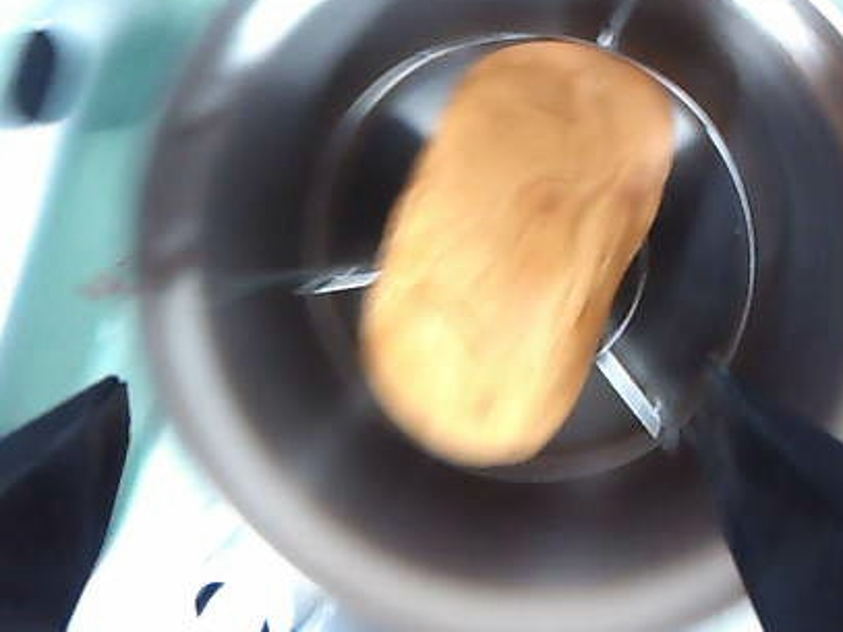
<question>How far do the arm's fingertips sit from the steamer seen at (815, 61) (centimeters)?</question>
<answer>About 9.1 centimetres straight-line.</answer>
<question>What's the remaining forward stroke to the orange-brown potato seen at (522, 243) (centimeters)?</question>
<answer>About 7.0 centimetres, forward only.</answer>
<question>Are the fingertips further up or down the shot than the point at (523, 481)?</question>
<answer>In the shot, the fingertips appear further up.</answer>
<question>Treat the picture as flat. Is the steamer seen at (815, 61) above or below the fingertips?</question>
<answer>The steamer seen at (815, 61) appears above the fingertips in the picture.</answer>
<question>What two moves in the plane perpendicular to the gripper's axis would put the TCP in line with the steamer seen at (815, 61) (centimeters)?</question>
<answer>You'd move 6.7 centimetres right and 3.4 centimetres up.</answer>
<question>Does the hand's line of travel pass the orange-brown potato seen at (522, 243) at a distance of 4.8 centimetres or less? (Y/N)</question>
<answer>Y.</answer>
